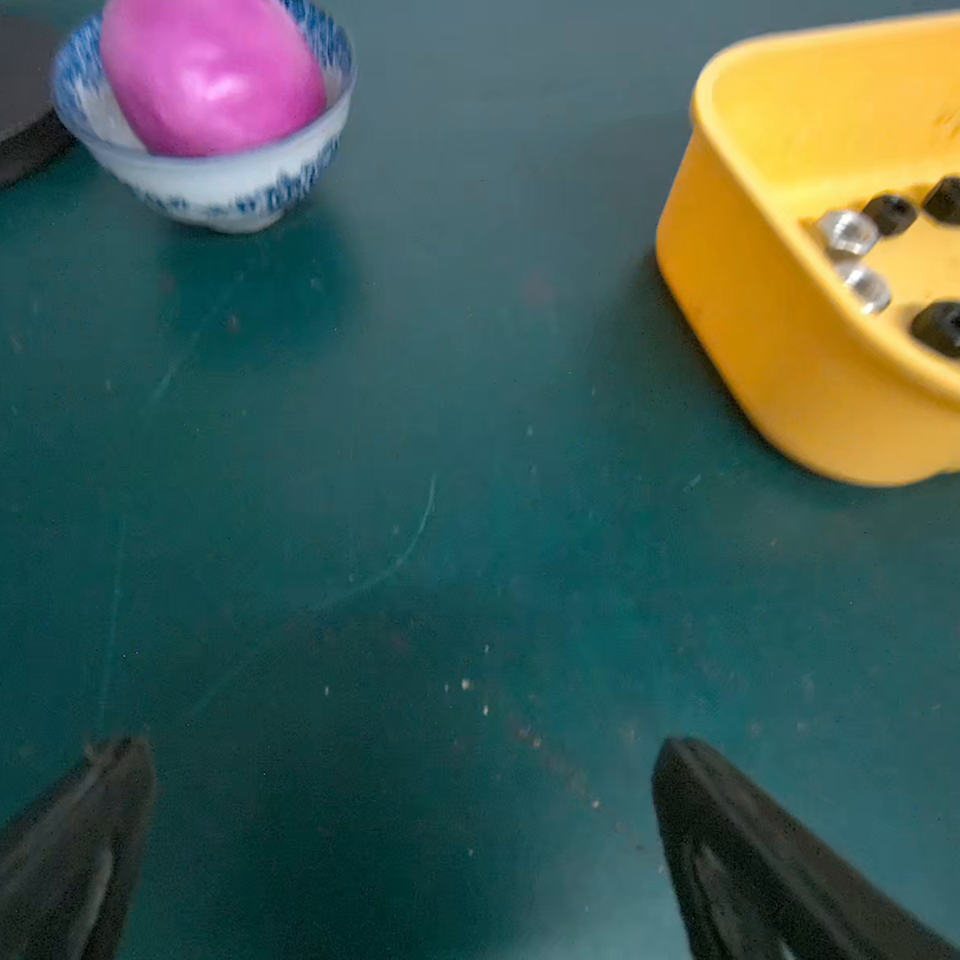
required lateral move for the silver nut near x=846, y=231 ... right
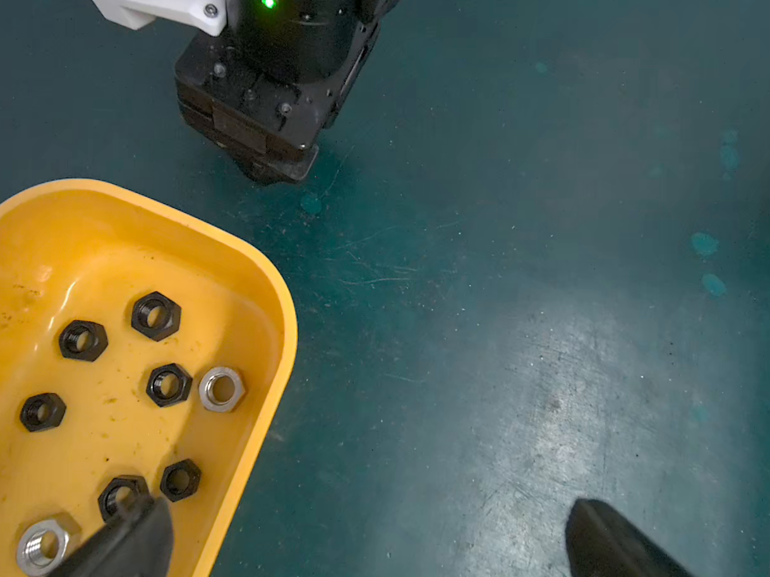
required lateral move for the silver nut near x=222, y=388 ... left
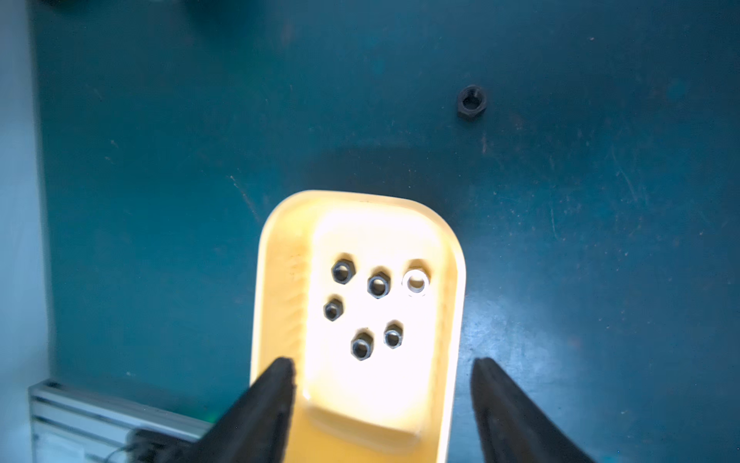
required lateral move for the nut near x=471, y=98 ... right
